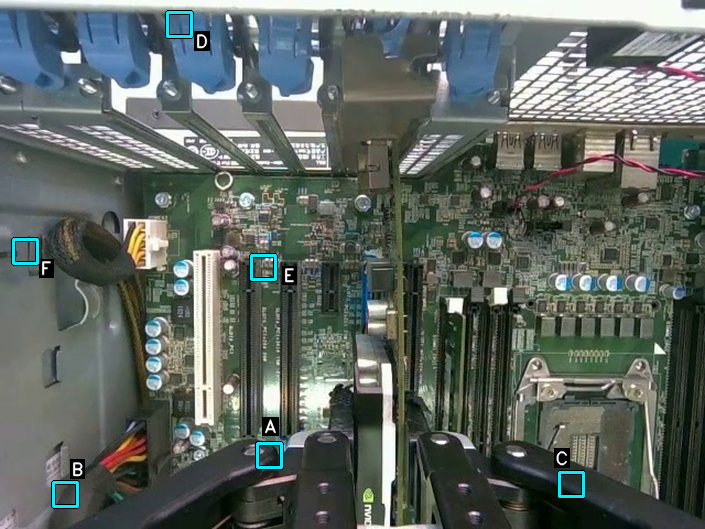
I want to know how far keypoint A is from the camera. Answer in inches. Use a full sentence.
The estimated depth of keypoint A from the camera is 3.9 in.
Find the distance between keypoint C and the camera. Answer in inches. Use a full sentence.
Looking through the camera, keypoint C is about 3.3 in away.
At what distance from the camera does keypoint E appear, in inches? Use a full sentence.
From the viewpoint of this photo, keypoint E is 8.7 in away.
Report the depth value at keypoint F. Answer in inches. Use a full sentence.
The image puts keypoint F at a depth of 5.8 in.
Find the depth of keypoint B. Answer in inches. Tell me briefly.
The depth of keypoint B is 6.5 in.
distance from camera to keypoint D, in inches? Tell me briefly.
Keypoint D appears at a camera distance of 3.6 in.
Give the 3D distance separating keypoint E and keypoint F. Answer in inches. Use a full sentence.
A straight line from keypoint E to keypoint F would be 3.9 in long.
